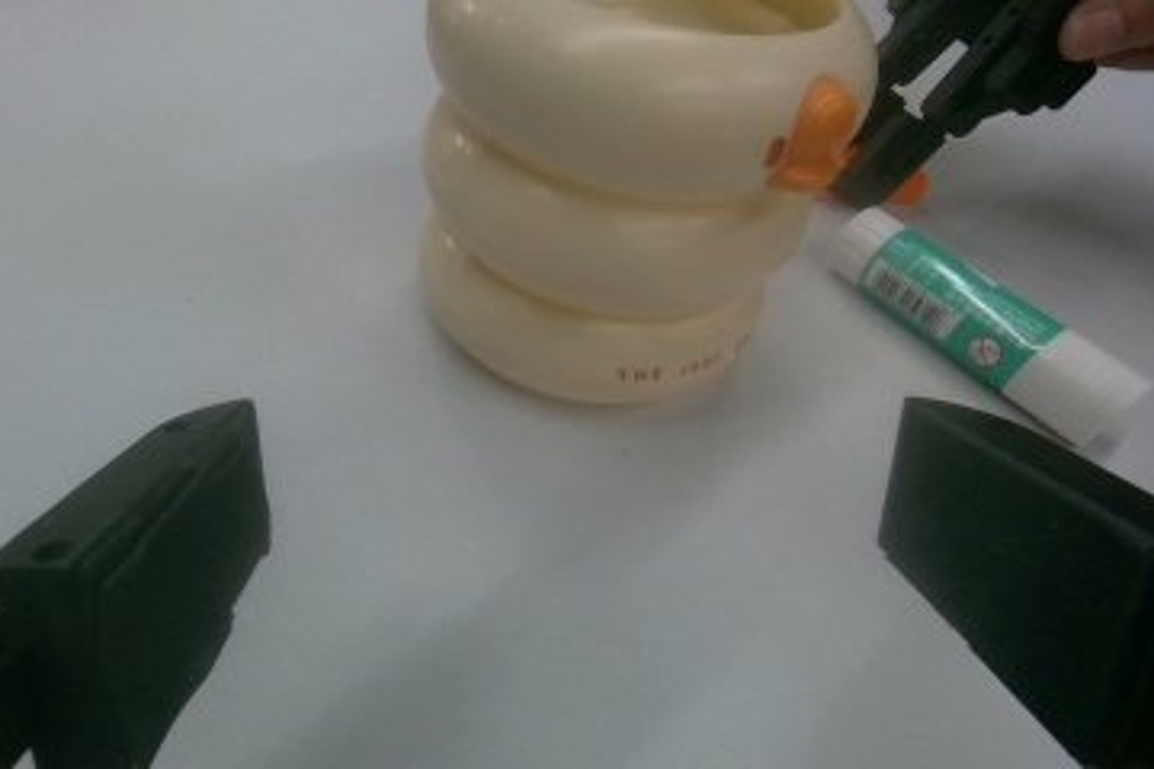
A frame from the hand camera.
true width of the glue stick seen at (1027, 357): 3 cm
